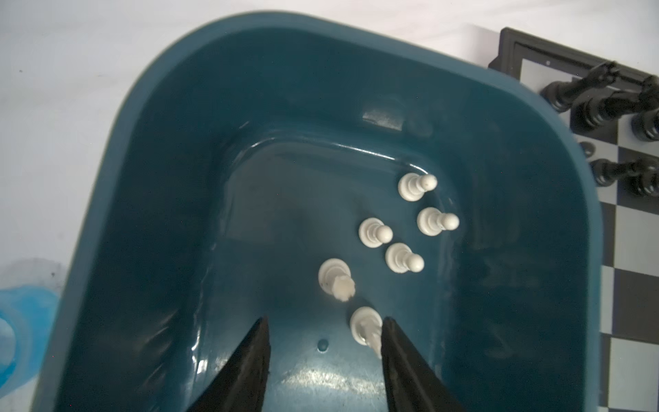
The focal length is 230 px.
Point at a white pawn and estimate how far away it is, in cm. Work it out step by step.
Pixel: (403, 261)
Edge pixels: (387, 248), (418, 272)
Span in pixels = √((418 − 387)² + (272 − 248)²) = 39 px
Physical span ≈ 2.2 cm
Depth = focal length × physical span / span in pixels = 230 × 2.2 / 39 = 13.0 cm
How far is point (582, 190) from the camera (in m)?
0.085
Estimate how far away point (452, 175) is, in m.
0.134
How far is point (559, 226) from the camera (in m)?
0.091
